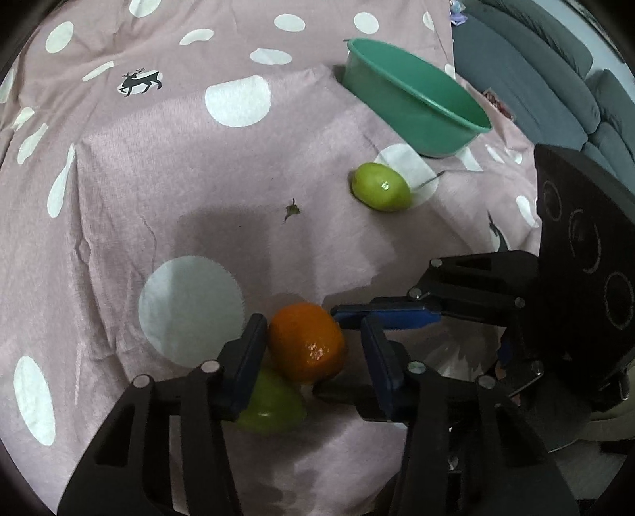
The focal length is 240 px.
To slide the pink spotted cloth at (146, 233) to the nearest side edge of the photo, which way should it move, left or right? left
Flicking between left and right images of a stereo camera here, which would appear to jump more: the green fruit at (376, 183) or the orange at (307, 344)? the orange
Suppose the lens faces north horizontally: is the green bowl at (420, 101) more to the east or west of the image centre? east
